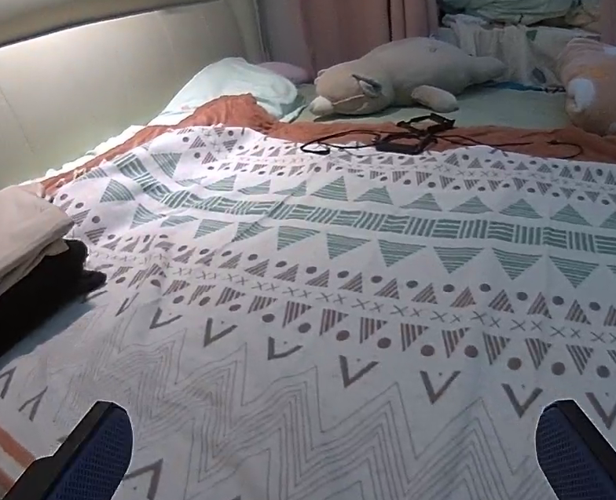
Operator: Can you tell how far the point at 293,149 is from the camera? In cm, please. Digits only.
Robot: 106.4
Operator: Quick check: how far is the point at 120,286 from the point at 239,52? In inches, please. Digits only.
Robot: 54.3
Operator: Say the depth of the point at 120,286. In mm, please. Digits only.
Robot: 640
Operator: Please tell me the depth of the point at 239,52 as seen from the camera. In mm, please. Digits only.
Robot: 1754
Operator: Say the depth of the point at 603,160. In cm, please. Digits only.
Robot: 83.9
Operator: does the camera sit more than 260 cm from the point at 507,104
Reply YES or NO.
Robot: NO
